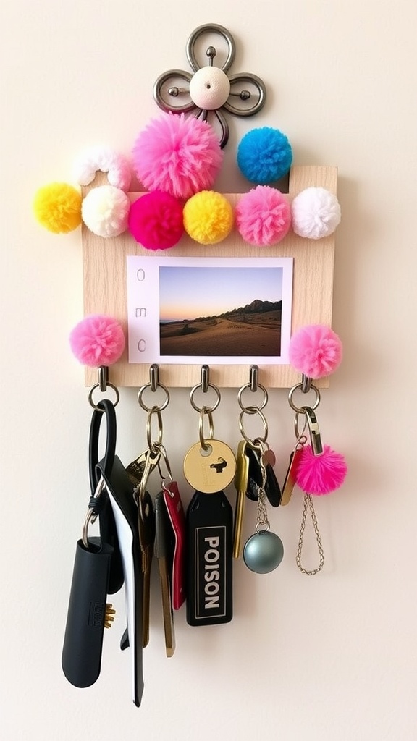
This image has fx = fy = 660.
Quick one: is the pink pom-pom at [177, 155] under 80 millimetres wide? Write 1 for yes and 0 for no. 1
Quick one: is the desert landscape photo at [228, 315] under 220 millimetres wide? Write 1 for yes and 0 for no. 1
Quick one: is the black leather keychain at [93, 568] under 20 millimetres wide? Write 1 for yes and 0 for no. 0
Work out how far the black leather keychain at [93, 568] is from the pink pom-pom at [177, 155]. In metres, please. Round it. 0.29 metres
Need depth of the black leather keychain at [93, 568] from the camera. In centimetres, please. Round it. 46 centimetres
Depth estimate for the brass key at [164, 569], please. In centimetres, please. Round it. 49 centimetres
